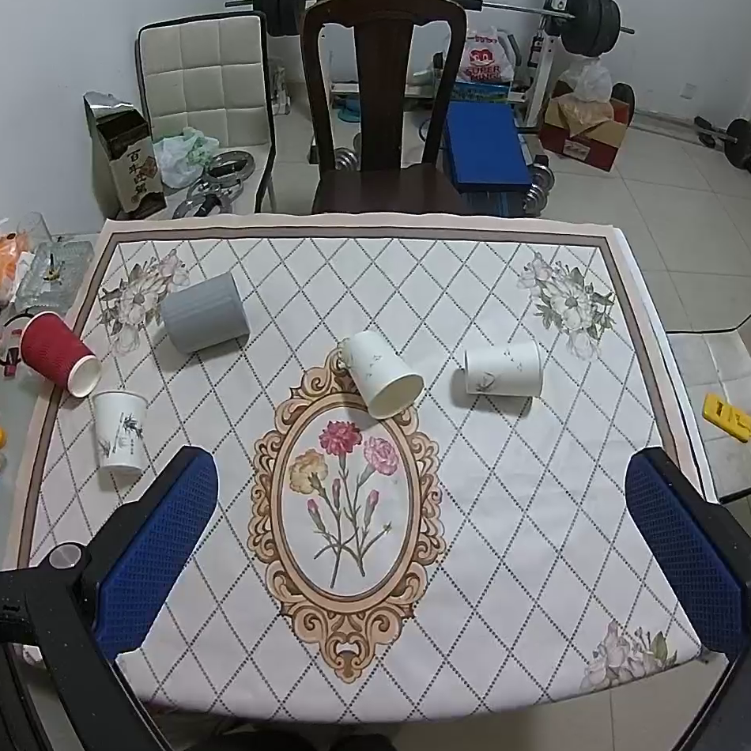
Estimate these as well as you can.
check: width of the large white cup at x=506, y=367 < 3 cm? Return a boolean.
false
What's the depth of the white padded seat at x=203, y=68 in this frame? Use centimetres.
120.8 cm.
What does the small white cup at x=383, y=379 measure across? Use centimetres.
Something like 5.9 cm.
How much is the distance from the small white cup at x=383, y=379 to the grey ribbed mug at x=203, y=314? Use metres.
approx 0.238 m
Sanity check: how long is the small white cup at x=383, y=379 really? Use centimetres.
That's around 10.4 cm.
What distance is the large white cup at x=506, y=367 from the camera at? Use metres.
Maybe 0.565 m.
